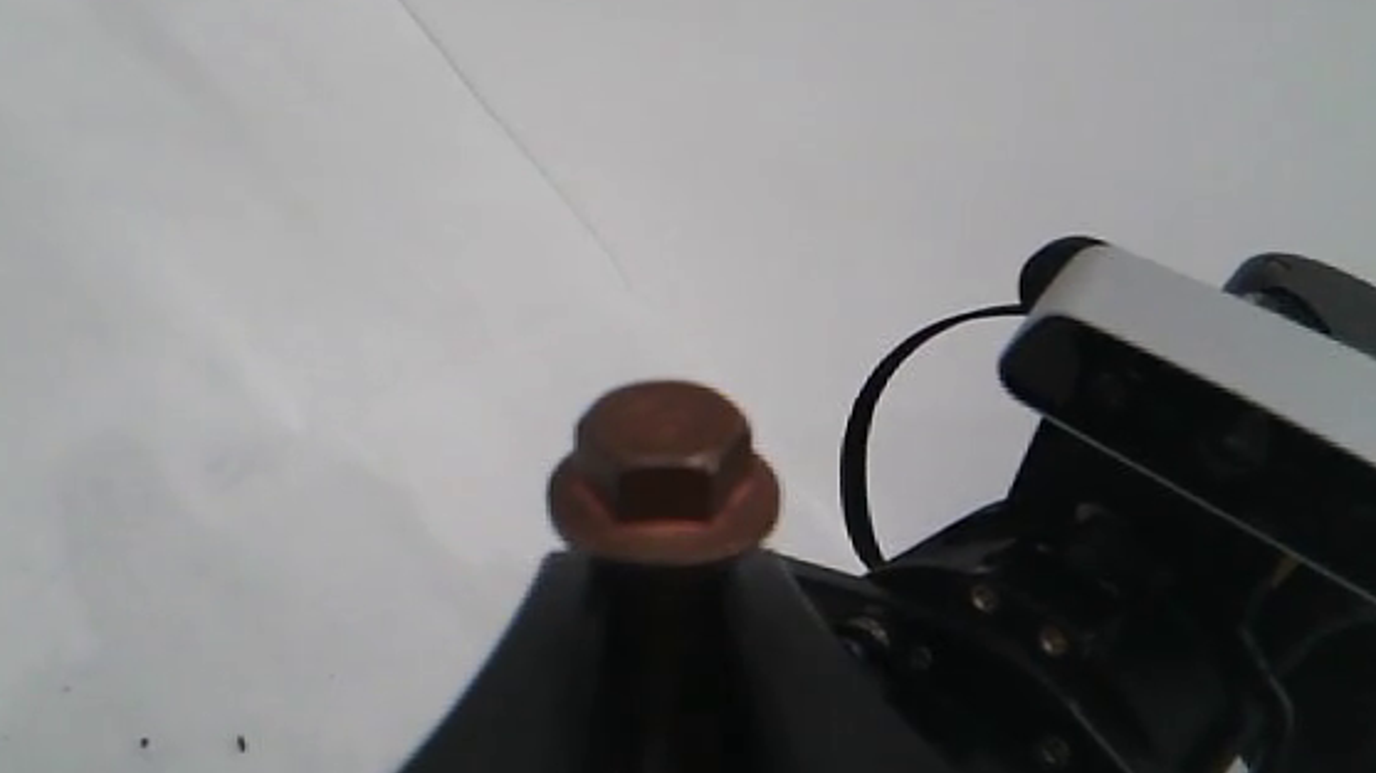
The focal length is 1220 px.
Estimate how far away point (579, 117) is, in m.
0.788
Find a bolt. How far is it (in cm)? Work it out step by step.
Pixel: (665, 482)
Edges: (557, 474), (771, 474)
Size in pixels = 771 - 557 = 214 px
Actual size ~ 1.9 cm
Distance = focal length * actual size / size in pixels = 1220 * 1.9 / 214 = 10.8 cm
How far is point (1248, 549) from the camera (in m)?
0.210
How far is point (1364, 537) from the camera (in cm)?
18.4
